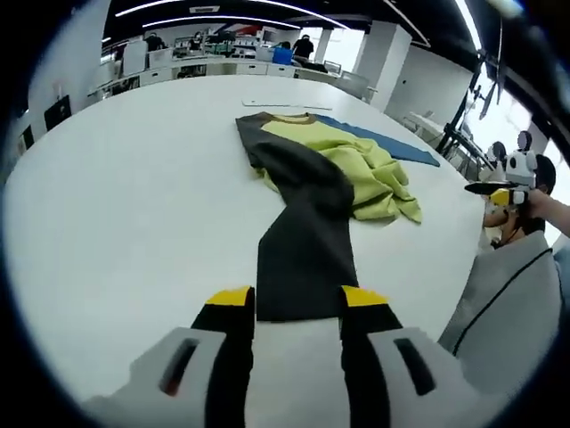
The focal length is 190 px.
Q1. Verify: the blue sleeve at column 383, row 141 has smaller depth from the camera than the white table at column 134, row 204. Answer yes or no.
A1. No

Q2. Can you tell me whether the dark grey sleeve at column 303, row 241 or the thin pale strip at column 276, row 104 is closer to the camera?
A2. The dark grey sleeve is closer to the camera.

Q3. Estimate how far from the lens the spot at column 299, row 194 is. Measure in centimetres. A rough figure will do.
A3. The depth is 22 centimetres.

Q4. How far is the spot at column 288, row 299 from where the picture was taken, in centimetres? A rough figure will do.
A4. Around 14 centimetres.

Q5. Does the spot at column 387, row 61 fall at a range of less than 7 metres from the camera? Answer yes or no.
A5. Yes

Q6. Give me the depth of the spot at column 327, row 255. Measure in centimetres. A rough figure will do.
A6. That's 17 centimetres.

